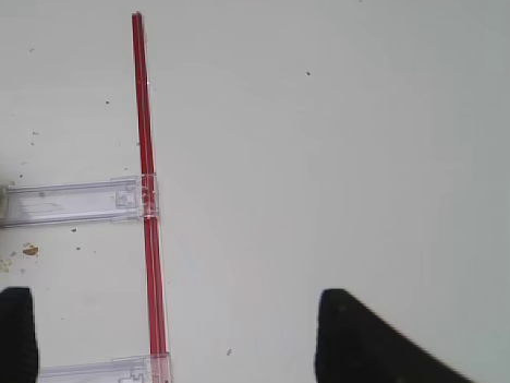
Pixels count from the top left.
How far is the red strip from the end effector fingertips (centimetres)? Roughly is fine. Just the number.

25

